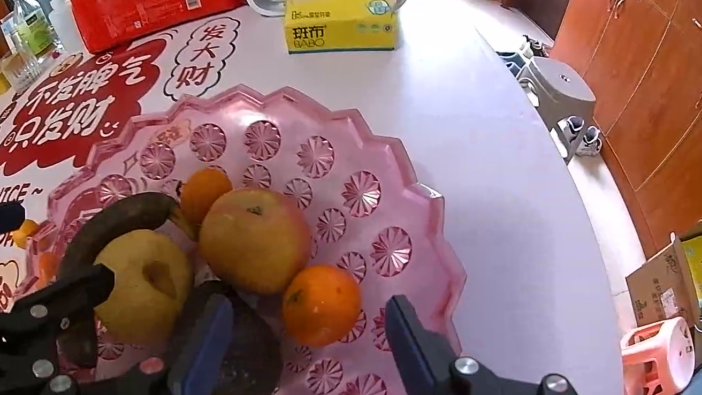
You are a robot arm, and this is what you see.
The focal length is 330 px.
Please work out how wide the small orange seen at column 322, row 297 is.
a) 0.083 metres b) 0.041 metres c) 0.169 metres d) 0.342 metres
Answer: b) 0.041 metres
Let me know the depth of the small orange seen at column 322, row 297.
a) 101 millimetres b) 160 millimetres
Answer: b) 160 millimetres
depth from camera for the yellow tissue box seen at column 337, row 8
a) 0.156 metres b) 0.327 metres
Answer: b) 0.327 metres
